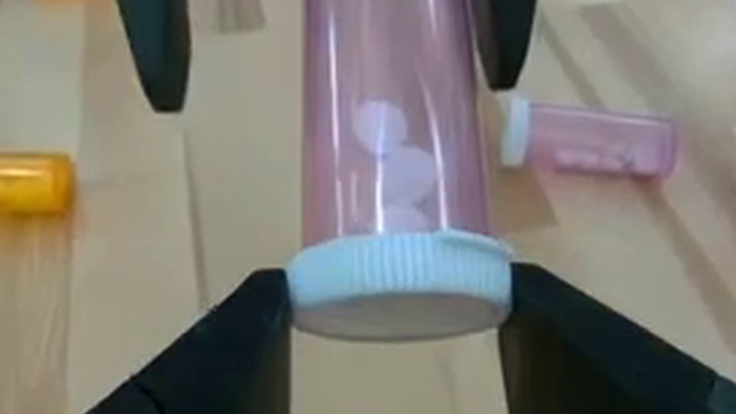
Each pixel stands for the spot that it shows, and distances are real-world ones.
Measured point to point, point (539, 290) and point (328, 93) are 1.4 in apart.
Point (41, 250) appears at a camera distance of 12.4 in.
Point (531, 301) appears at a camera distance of 3.8 in.
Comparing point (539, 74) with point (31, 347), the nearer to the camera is point (31, 347).
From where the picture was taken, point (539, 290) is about 3.9 in away.
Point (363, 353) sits 11.2 in from the camera.
